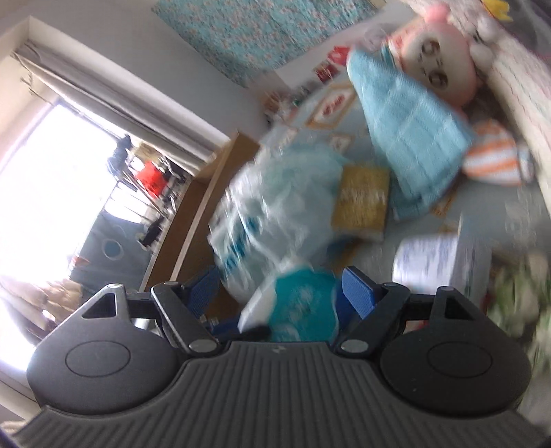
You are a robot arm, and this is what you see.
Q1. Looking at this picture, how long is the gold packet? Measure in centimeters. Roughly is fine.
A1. 8

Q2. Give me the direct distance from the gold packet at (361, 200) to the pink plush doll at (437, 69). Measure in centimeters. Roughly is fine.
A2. 16

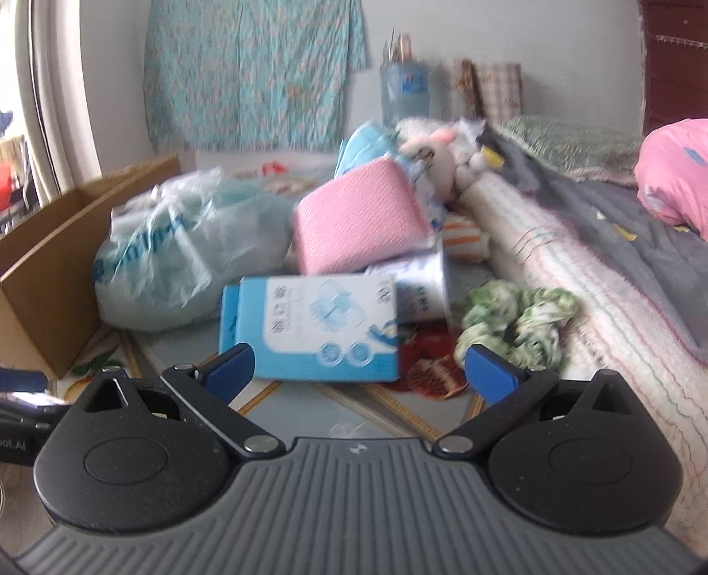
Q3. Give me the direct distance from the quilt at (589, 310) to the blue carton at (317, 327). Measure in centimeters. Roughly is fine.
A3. 20

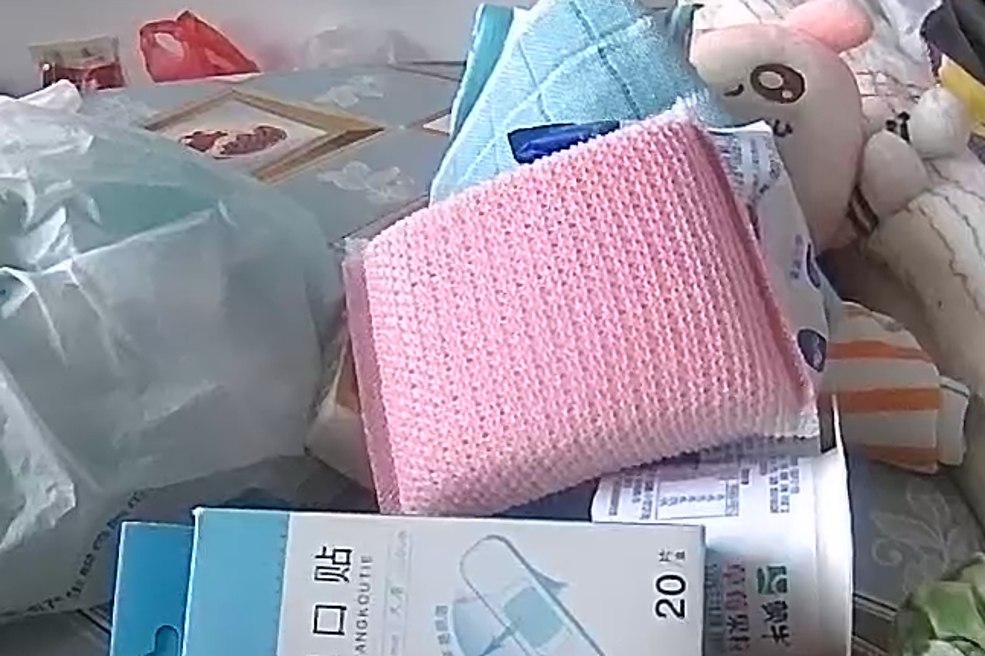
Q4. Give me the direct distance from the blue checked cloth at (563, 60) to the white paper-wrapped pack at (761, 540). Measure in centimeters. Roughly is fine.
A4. 20

